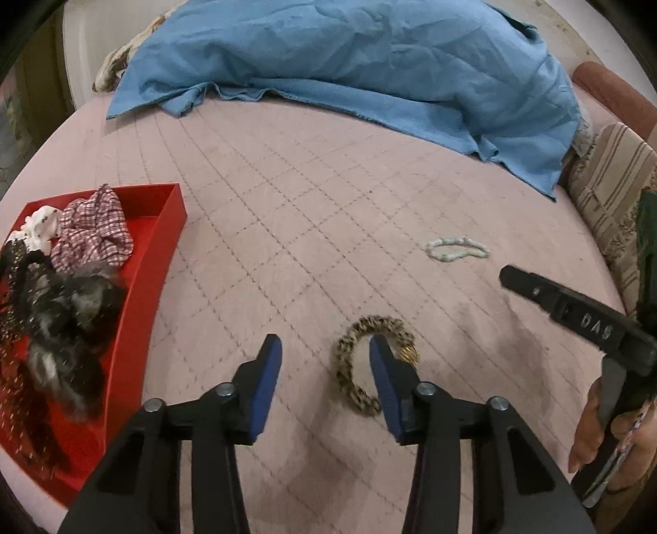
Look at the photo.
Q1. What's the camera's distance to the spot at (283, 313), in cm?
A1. 15.8cm.

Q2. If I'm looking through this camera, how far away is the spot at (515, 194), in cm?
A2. 32.3cm.

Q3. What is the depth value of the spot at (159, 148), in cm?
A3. 23.1cm.

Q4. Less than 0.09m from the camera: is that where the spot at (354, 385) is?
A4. No.

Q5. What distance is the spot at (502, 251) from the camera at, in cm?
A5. 23.6cm.

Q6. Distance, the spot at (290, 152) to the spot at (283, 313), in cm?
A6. 18.7cm.

